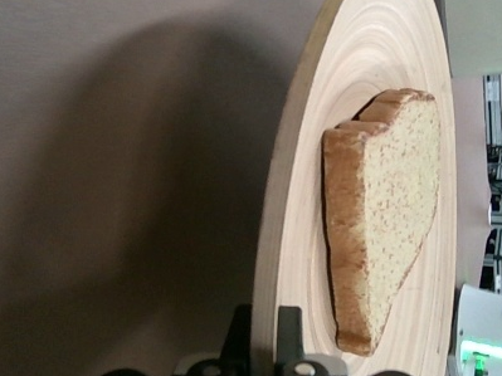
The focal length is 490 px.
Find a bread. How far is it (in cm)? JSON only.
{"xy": [379, 156], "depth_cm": 21.4}
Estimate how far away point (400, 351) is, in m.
0.300
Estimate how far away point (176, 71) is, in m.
0.216
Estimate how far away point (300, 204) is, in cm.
18.6
